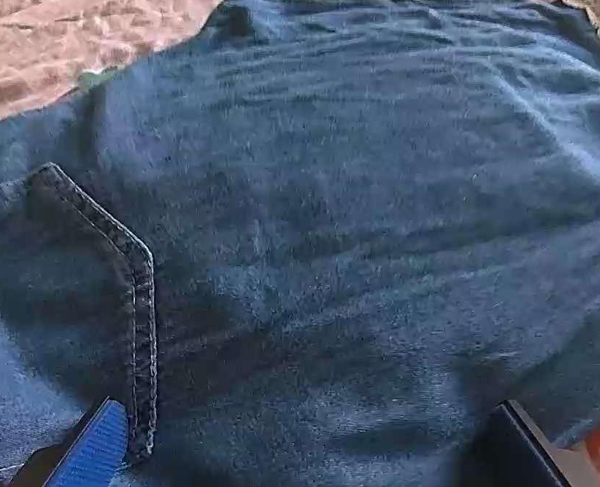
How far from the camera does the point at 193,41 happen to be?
0.18 metres

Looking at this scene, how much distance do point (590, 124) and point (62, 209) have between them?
208 millimetres

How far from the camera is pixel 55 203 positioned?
0.12m

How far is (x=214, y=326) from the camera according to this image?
110mm

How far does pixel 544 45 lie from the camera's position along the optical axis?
7.83 inches

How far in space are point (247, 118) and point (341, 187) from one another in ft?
0.14

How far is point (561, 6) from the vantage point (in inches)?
9.30

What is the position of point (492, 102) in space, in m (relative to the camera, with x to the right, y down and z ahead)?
(0.075, -0.057, 0.159)

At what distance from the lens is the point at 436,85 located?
0.16m

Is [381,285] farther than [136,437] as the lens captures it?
Yes

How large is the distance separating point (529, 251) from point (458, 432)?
0.06 metres

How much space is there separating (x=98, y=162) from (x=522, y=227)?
136mm

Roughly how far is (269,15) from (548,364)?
7.46 inches

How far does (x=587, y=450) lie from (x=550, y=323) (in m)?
0.04

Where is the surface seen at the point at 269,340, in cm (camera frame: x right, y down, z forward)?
(-0.7, 2.4, 10.8)

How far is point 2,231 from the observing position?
0.392 feet

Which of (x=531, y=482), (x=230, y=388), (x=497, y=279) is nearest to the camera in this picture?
(x=531, y=482)

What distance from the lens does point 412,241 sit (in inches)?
4.99

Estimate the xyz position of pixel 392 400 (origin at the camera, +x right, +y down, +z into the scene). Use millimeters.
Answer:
(22, 38, 102)

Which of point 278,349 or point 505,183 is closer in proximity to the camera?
point 278,349

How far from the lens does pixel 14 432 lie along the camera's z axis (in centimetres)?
8.2

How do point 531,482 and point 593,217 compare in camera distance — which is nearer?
point 531,482

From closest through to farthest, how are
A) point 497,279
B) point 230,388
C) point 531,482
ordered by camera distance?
point 531,482
point 230,388
point 497,279
